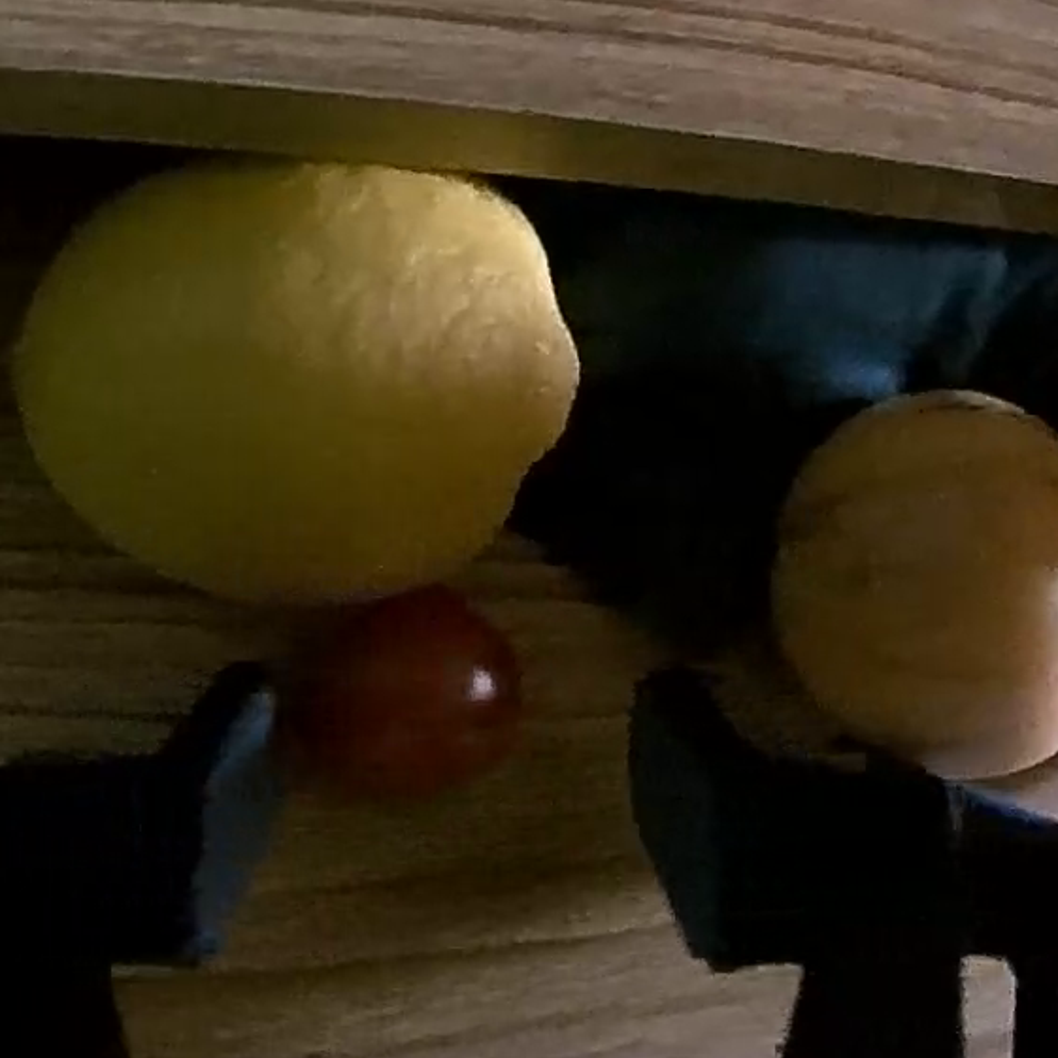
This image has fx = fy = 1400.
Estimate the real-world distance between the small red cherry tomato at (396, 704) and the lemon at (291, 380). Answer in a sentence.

They're about 42 millimetres apart.

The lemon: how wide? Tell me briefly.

62 millimetres, roughly.

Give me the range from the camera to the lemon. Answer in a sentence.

It's roughly 139 millimetres from the lens.

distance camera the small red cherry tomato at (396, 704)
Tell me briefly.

157 millimetres from the camera.

